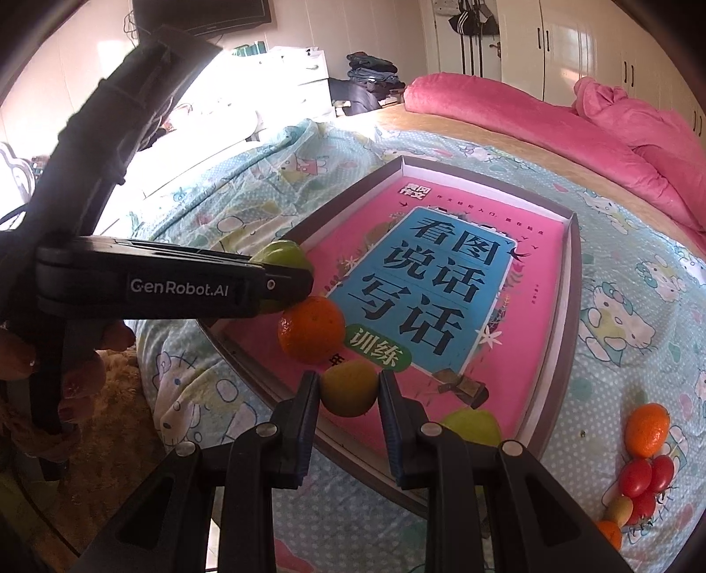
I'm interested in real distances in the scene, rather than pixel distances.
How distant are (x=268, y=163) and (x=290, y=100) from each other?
1.013 meters

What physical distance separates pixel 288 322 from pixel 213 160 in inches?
44.11

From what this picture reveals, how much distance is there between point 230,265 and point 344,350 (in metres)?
0.109

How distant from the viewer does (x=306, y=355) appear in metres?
0.153

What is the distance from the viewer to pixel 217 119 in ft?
2.868

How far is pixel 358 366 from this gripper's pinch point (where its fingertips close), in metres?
0.022

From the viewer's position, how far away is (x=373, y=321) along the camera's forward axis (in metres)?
0.188

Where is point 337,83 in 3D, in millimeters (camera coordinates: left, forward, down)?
(78, 1215, -1363)

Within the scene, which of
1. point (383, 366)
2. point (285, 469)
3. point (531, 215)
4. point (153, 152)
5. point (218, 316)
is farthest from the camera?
point (153, 152)

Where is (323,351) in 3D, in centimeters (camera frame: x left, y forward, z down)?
(1.5, 15.4, 2.4)

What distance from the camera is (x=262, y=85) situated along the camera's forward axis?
92.1cm

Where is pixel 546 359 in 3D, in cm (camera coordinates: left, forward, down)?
(-13.3, 14.7, 3.4)

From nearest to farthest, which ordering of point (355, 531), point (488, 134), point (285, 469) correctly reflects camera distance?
point (285, 469), point (355, 531), point (488, 134)

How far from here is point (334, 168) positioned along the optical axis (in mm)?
358

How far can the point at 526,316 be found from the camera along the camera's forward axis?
0.171m

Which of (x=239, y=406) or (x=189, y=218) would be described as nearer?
(x=239, y=406)

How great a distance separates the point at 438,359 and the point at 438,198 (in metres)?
0.200

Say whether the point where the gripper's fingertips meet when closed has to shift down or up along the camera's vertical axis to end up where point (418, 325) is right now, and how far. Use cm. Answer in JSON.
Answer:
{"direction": "up", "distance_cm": 2.5}

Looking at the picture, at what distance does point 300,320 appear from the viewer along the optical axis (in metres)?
0.153

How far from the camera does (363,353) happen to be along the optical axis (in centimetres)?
17.3

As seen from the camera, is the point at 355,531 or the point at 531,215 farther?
the point at 531,215

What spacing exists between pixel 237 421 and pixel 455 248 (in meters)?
0.222

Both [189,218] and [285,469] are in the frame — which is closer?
[285,469]

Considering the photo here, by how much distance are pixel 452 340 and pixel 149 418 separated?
0.261 meters

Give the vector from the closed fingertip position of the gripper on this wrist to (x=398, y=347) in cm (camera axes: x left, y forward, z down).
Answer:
(-3.0, 4.2, -1.1)

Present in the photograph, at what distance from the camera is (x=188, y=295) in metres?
0.072

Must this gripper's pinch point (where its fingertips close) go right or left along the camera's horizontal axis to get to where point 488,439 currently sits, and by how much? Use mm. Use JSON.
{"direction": "right", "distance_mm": 60}
